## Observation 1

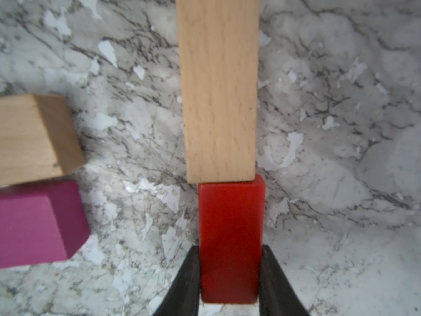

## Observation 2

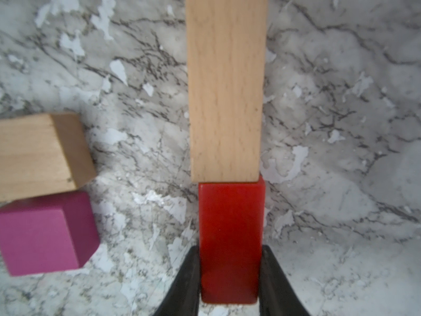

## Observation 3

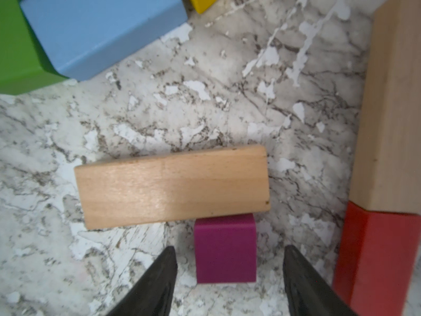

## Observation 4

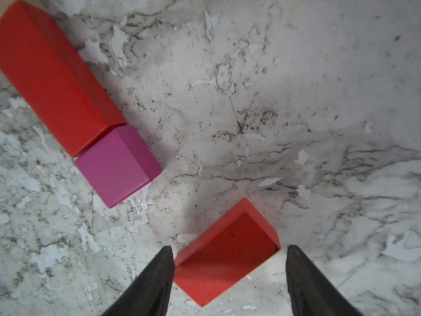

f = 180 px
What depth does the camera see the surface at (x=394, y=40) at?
7.4 cm

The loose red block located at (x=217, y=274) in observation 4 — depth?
10.0 cm

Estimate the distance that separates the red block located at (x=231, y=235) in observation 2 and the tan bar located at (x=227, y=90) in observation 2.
5.8 cm

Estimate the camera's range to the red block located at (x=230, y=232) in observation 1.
7.9 cm

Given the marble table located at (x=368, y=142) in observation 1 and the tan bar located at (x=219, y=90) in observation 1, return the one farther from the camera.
the marble table

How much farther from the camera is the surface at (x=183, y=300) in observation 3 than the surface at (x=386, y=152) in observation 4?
2.5 cm

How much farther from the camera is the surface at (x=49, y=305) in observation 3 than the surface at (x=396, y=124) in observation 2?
3.4 cm

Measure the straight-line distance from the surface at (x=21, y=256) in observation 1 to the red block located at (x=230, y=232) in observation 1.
8.9 cm

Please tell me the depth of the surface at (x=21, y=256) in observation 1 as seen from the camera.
8.2 cm

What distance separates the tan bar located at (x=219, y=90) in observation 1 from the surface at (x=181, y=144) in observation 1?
3.1 cm

